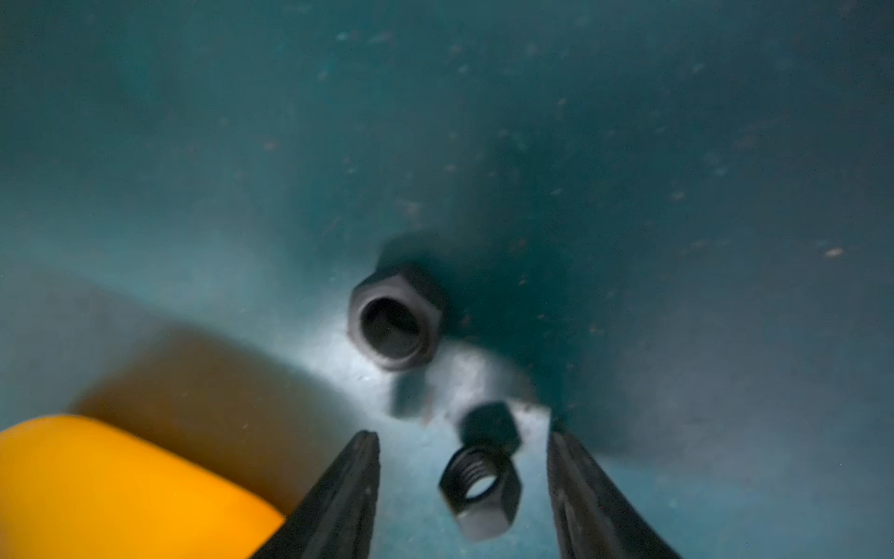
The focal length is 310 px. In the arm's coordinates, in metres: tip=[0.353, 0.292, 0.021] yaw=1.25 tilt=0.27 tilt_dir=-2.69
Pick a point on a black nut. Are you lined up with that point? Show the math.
Black nut: pixel (482, 513)
Spot straight below the gripper: (457, 431)
Gap right in the picture ≈ 0.010 m
Gap up in the picture ≈ -0.008 m
Picture right, in the arm's axes = (cos(yaw), sin(yaw)) = (cos(1.25), sin(1.25)) = (0.315, 0.949)
Picture up, in the arm's axes = (-sin(yaw), cos(yaw)) = (-0.949, 0.315)
Move = gap right × picture right + gap up × picture up = 0.010 × (0.315, 0.949) + (-0.008) × (-0.949, 0.315) = (0.011, 0.007) m
New position = tip + move = (0.353, 0.292) + (0.011, 0.007) = (0.364, 0.299) m
Distance to move = √(0.011² + 0.007²) = 0.013 m
Lined up (within 0.02 m)? 0.013 < 0.02, so yes
